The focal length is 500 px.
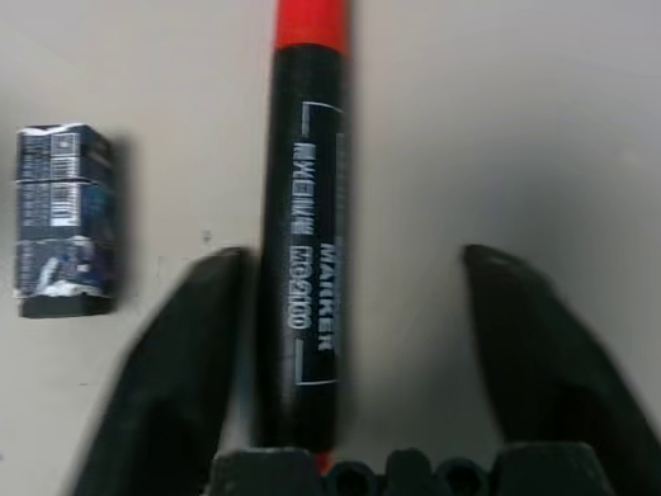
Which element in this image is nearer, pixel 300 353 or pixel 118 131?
pixel 300 353

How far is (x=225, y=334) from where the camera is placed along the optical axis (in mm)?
92

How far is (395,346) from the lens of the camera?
0.378ft

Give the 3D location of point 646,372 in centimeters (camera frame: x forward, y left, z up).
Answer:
(11.5, -7.2, -2.8)

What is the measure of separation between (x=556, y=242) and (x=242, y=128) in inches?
3.16

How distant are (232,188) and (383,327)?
0.160 feet

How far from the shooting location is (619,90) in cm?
12.5

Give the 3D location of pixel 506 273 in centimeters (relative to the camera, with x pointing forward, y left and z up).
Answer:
(9.7, -3.4, -0.5)

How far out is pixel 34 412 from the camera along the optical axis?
11.2 cm

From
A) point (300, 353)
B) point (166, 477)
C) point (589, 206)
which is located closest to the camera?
point (166, 477)

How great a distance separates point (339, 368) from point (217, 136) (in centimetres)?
6.3

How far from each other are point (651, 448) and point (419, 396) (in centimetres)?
5.1

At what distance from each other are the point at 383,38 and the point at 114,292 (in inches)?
3.59

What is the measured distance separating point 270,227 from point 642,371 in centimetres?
9.0

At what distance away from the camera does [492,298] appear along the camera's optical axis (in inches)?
3.85

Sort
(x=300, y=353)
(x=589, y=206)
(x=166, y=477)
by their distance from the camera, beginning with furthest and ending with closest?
(x=589, y=206), (x=300, y=353), (x=166, y=477)

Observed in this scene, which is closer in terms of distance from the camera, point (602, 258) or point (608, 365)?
point (608, 365)

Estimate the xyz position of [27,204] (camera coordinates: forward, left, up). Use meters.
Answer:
(0.102, 0.064, 0.009)

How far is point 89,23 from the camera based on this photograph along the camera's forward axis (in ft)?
0.412

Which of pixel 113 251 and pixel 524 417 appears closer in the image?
pixel 524 417

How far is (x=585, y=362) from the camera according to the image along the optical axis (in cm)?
7.9

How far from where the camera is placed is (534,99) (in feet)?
0.407

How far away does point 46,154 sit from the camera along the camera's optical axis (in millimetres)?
103
